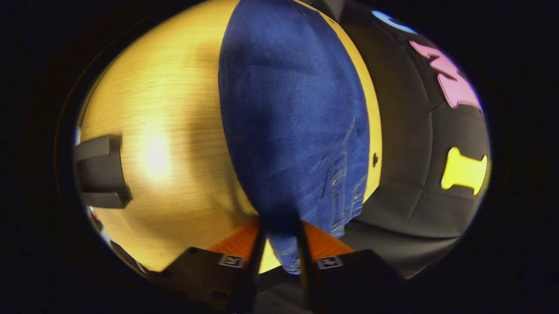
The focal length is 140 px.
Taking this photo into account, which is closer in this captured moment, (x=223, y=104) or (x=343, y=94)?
(x=223, y=104)

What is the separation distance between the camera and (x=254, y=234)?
101 millimetres

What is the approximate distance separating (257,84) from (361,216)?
73.9 centimetres

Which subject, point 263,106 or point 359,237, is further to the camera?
point 359,237

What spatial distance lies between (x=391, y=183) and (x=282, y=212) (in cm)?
56.8

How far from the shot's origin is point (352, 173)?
24.3cm

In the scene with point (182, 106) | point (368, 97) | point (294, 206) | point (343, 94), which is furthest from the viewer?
point (368, 97)

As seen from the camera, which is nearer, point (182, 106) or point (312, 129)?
point (182, 106)

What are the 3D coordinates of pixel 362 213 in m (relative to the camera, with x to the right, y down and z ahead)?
(0.406, 0.295, 0.558)

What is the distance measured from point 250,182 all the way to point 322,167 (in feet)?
0.315

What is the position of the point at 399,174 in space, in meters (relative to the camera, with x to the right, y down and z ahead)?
(0.486, 0.064, 0.415)

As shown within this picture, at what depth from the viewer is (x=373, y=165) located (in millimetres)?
389

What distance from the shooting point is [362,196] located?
0.310 m

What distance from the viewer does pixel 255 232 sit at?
10.4 centimetres

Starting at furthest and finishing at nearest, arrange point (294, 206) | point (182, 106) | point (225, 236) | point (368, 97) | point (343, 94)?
point (368, 97) > point (343, 94) > point (294, 206) > point (225, 236) > point (182, 106)

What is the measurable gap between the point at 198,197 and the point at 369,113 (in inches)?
18.77

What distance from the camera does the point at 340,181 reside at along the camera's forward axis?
20.4cm

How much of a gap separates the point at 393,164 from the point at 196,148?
632mm

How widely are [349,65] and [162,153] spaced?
43.1cm

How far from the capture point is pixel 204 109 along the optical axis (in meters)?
0.089

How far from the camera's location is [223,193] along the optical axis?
0.105m

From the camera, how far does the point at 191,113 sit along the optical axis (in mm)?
83

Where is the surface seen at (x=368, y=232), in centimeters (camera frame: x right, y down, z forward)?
(40.8, 38.0, 47.0)
